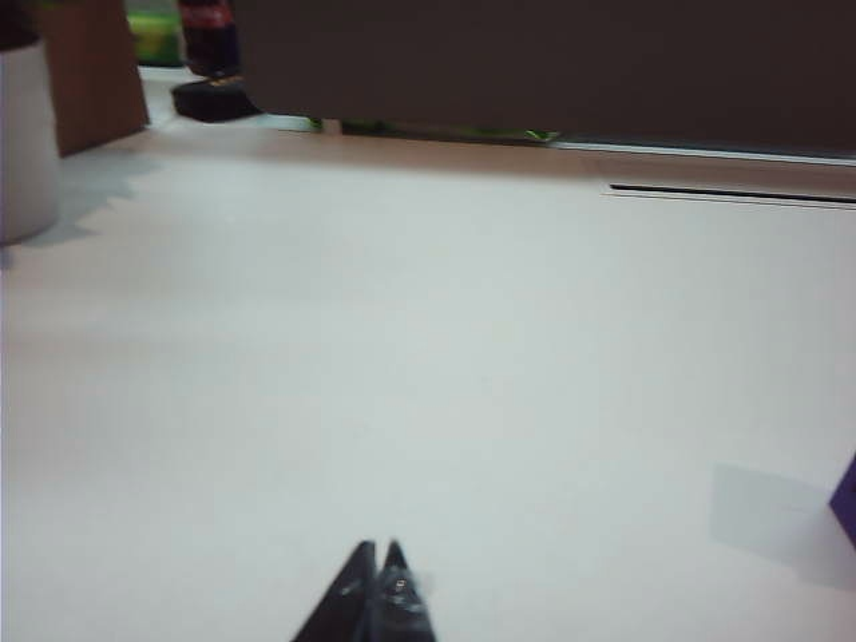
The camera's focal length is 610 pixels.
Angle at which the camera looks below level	33 deg
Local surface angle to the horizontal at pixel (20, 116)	79 deg
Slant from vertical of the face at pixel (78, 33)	2 deg
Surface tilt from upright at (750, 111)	3 deg
